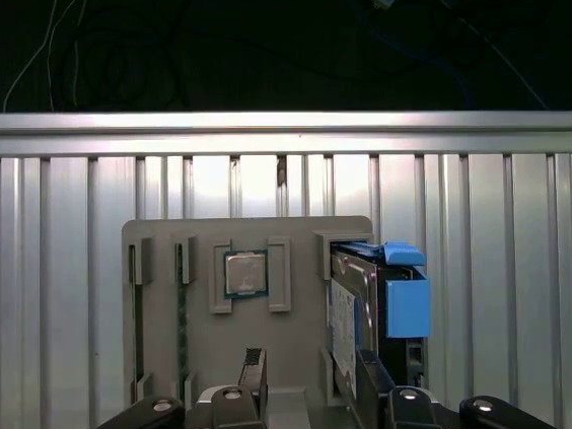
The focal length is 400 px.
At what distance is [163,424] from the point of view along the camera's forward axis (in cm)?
10.3

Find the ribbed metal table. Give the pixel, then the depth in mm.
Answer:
[67, 267], 335 mm

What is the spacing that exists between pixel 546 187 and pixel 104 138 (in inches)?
15.27

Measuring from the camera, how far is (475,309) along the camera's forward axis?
0.347 m

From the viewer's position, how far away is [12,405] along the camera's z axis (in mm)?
331

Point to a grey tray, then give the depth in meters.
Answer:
(302, 267), 0.332 meters

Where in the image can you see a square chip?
[245,273]

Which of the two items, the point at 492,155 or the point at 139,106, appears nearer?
the point at 492,155

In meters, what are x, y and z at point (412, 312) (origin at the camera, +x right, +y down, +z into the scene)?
(0.058, 0.045, 0.184)

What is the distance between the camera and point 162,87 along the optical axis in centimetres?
115.7

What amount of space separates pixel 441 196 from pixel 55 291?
0.339 metres

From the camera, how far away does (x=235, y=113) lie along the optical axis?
13.49 inches

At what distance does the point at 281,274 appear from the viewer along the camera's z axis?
12.85 inches

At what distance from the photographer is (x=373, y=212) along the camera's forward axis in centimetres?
34.7

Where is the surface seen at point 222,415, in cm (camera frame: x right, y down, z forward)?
(-1.6, 5.1, 10.1)

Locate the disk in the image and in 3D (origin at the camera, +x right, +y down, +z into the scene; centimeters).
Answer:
(397, 306), at (5.1, 4.2, 18.4)

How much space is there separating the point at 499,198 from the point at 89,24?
1239 millimetres

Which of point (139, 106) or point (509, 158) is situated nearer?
point (509, 158)

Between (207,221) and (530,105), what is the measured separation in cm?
122.3

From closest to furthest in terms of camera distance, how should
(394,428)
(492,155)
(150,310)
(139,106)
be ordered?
(394,428) → (150,310) → (492,155) → (139,106)

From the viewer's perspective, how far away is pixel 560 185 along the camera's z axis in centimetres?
35.2
